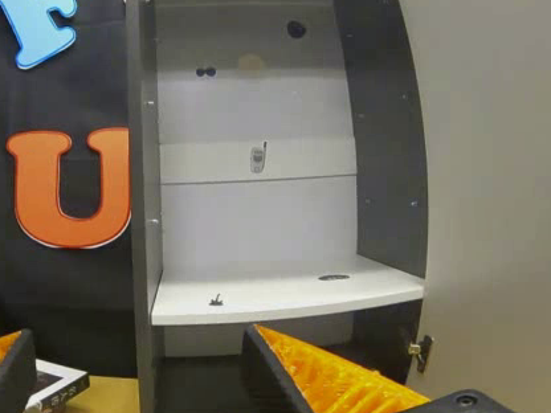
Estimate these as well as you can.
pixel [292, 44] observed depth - 27.8 inches
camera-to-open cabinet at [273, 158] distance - 27.2 inches
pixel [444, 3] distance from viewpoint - 15.1 inches
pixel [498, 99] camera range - 13.5 inches
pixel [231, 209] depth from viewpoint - 27.0 inches
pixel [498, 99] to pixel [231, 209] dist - 18.0 inches
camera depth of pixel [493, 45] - 13.0 inches
